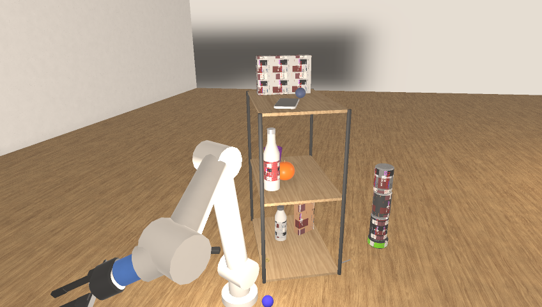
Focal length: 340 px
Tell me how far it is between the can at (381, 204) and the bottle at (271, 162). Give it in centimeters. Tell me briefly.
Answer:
Best guess: 51 cm.
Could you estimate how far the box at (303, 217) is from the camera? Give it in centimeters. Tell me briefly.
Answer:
Maybe 155 cm.
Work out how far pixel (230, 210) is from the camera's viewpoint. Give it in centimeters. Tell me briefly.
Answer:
Depth: 102 cm.
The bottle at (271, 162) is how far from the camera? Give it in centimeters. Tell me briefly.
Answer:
About 123 cm from the camera.
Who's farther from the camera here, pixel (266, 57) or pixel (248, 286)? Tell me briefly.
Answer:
Probably pixel (266, 57).
